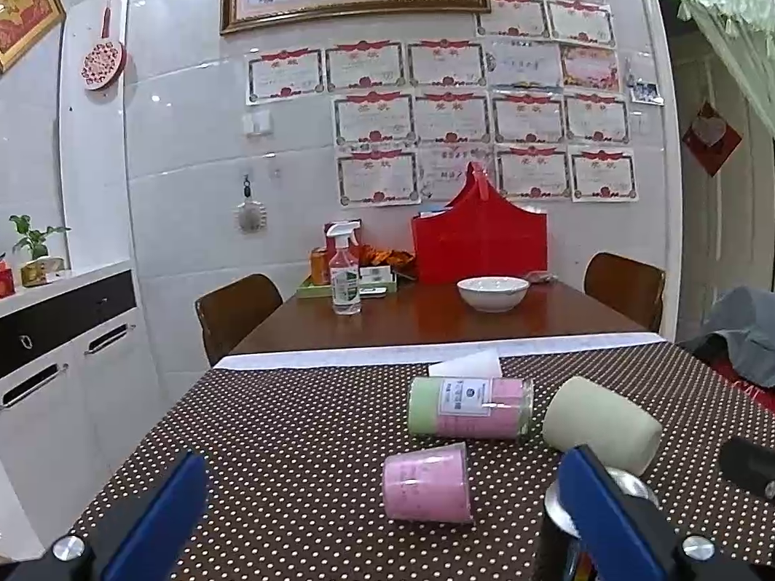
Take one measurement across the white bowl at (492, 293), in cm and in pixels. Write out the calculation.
Real span ≈ 14.7 cm
Opposite edges: (460, 294), (524, 294)
Apparent span = 524 − 460 = 64 px
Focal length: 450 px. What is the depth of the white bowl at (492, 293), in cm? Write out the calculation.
Distance from the camera = focal length × real span ÷ apparent span = 450 × 14.7 ÷ 64 = 103.4 cm
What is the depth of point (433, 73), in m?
1.364
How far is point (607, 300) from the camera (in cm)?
124.1
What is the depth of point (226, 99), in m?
1.408
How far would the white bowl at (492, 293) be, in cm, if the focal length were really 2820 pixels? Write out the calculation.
Distance from the camera = focal length × real span ÷ apparent span = 2820 × 14.7 ÷ 64 = 647.7 cm
